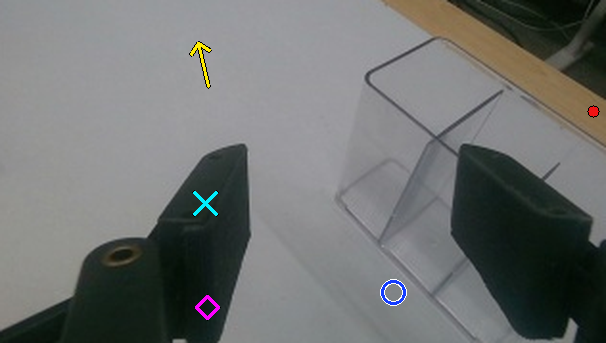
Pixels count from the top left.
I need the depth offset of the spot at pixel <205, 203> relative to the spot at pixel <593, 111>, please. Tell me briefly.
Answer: -30.6 centimeters, approximately.
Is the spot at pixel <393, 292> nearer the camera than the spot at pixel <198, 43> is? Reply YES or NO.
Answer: YES
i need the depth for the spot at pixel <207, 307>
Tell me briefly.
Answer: Somewhere near 7.0 centimeters.
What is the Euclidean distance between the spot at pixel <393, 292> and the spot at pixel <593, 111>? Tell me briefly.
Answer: Around 28.6 centimeters, point to point.
